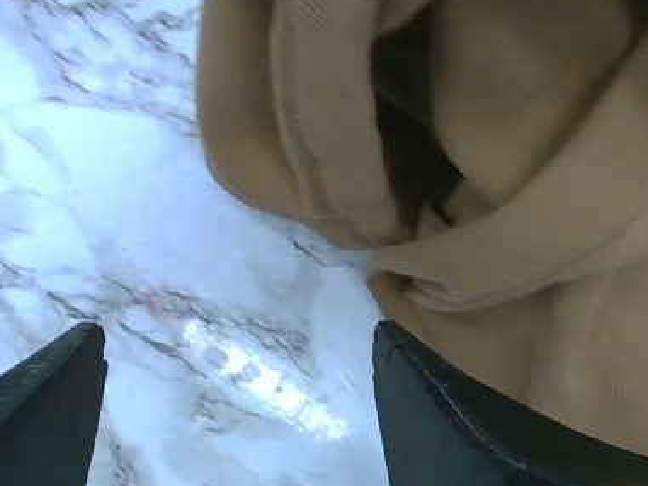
Query: farther from camera: the surface at 283,350 or the surface at 567,473?
Result: The surface at 283,350.
Query: Distance of the surface at 283,350 relative to the surface at 402,378? Use cm.
Result: Around 15.4 cm, point to point.
Query: How far from the camera would you say the surface at 288,393 is? Use cm.
Result: Roughly 26.8 cm.
Query: I'd like the distance from the camera to the surface at 402,378. Use cm.
Result: It's 12.0 cm away.
Query: Along the viewing direction, how far away is the surface at 548,252? Use cm.
Result: It's 18.1 cm away.
Query: Between the surface at 295,228 and the surface at 386,356, what's closest to the camera?
Result: The surface at 386,356 is the nearer one.
